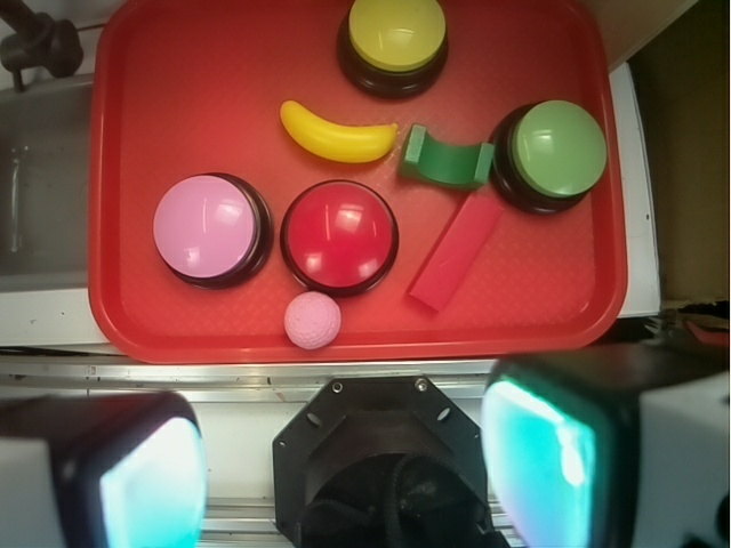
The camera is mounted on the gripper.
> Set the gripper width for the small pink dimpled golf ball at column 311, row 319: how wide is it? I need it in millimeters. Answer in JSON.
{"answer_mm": 39}
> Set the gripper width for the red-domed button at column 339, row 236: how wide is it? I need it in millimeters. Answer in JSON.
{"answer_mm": 81}
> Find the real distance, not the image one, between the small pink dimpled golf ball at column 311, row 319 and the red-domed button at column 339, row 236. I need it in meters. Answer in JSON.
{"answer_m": 0.059}
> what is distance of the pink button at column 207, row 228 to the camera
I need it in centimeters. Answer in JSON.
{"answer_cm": 25.2}
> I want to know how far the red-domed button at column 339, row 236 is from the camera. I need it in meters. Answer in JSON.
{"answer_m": 0.259}
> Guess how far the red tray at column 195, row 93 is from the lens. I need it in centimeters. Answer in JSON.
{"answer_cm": 28.8}
